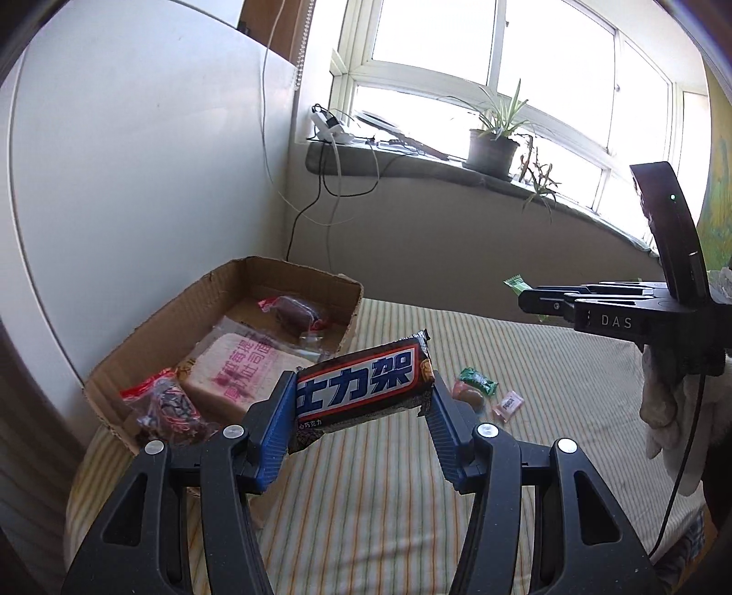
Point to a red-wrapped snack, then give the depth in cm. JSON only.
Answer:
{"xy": [165, 403], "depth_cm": 15.1}

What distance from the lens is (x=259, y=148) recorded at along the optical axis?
44.2cm

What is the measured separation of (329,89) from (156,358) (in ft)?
4.225

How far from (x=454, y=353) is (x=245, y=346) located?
0.777ft

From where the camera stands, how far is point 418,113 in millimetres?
1128

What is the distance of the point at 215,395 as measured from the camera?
0.188 metres

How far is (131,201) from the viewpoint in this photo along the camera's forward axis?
18.6 centimetres

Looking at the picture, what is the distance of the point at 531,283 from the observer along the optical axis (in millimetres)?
715

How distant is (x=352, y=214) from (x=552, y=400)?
1.843ft

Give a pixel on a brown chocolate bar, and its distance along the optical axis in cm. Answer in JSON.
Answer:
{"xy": [362, 382], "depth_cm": 10.7}

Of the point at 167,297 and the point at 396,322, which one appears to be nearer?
the point at 167,297

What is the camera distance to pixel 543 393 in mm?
283

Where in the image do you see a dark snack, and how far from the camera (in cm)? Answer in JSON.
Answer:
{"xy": [293, 314], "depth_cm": 29.5}

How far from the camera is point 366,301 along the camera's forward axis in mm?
398

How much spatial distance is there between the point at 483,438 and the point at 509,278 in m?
0.753

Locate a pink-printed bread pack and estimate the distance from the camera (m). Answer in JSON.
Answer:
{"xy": [243, 371], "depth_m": 0.211}

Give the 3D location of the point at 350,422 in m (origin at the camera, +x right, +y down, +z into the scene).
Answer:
(-0.004, 0.046, 0.104)

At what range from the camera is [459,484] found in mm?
63

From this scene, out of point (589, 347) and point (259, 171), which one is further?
point (259, 171)

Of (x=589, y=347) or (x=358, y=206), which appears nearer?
(x=589, y=347)

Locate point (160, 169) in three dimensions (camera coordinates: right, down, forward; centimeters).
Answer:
(-20.9, -14.1, 21.5)

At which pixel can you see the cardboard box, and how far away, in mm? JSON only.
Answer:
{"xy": [220, 293], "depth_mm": 308}
